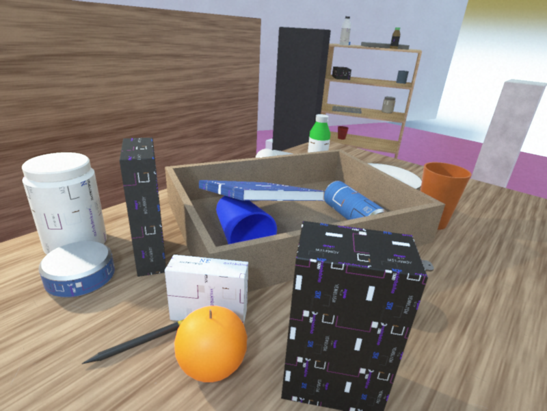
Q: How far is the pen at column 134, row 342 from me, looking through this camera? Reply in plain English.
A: I'd estimate 36.9 cm.
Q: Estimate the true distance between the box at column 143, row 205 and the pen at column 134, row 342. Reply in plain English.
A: ~16.1 cm
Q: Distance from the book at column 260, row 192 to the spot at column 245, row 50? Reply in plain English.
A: Roughly 86.5 cm in a straight line.
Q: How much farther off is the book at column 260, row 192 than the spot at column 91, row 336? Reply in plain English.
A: Around 8.7 cm, I think.
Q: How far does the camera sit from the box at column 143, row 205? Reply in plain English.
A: The depth is 43.1 cm.
